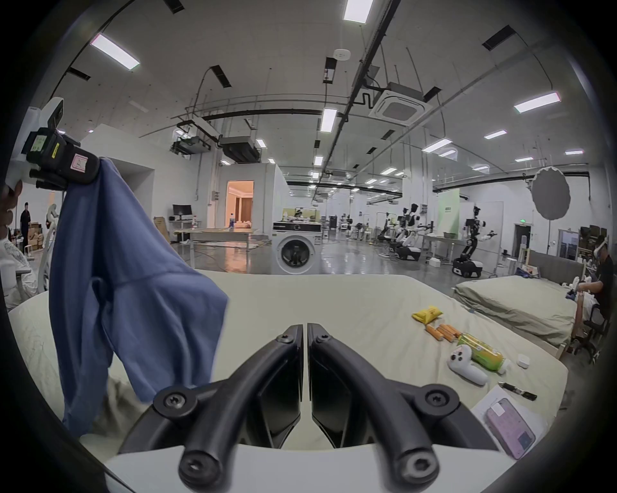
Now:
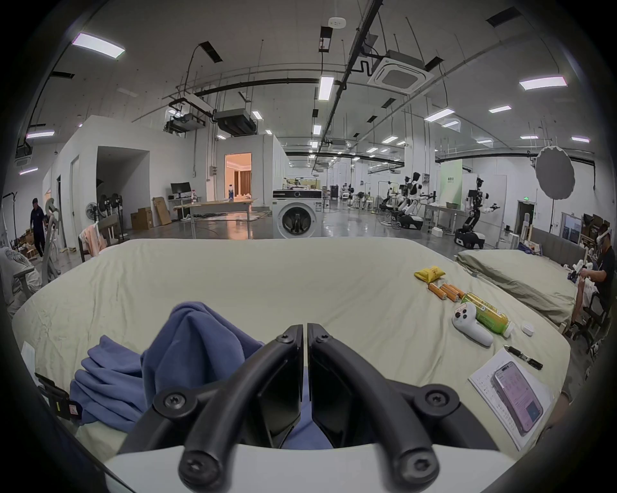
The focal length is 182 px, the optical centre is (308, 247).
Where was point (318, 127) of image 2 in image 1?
[319, 158]
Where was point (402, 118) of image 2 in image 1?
[401, 150]
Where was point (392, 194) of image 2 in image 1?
[390, 225]
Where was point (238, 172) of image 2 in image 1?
[240, 199]
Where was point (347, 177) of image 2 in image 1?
[346, 208]
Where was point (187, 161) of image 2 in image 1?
[190, 184]
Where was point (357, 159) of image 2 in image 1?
[356, 190]
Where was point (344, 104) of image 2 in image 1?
[345, 135]
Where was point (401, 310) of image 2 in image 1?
[399, 354]
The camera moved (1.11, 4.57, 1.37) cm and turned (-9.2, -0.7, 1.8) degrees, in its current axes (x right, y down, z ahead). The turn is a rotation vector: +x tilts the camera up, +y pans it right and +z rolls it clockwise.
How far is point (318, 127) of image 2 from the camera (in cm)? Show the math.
Match in image 1: (319, 158)
Lens distortion: too large to triangulate
Depth ≈ 648.9 cm
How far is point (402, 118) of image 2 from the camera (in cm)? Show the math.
Match in image 1: (401, 150)
Lens distortion: too large to triangulate
Depth ≈ 583.1 cm
